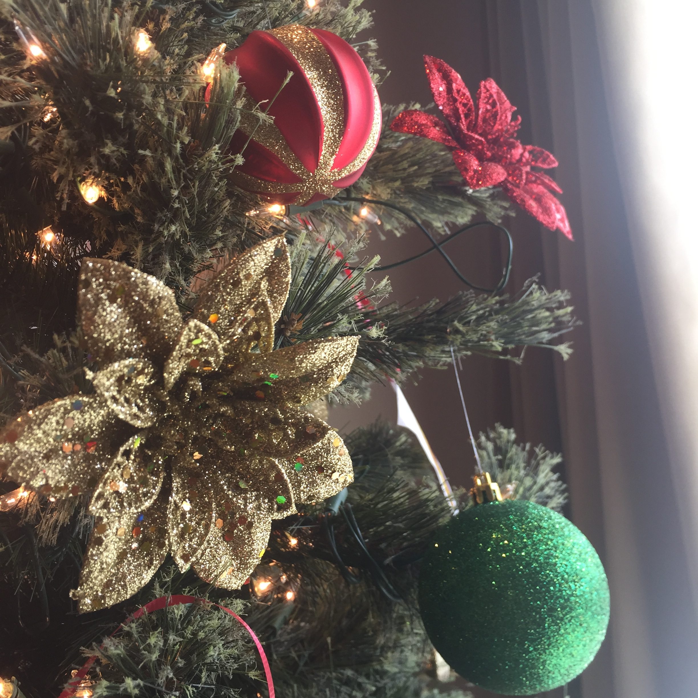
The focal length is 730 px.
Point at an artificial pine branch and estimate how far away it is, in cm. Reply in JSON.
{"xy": [463, 332], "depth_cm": 32.1}
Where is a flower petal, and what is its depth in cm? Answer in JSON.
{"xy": [242, 518], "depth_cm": 23.7}
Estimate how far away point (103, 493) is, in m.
0.217
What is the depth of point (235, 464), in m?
0.238
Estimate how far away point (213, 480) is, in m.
0.238
